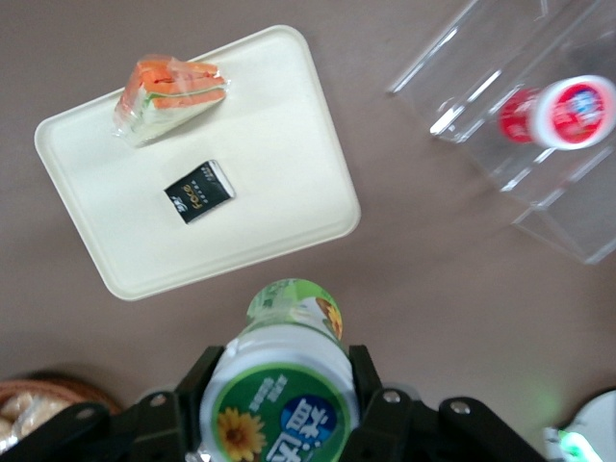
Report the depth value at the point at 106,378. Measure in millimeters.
586
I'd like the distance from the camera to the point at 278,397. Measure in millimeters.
118
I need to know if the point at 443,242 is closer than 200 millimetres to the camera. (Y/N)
N
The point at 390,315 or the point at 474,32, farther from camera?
point at 390,315
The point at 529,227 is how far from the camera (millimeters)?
478
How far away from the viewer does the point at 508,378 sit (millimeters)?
538
